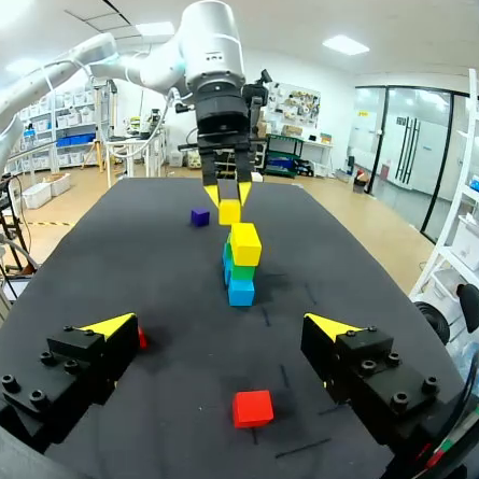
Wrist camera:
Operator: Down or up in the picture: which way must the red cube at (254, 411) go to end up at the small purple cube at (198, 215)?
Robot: up
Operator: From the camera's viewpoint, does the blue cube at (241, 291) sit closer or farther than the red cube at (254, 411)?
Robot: farther
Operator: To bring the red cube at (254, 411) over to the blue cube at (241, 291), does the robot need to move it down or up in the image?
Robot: up
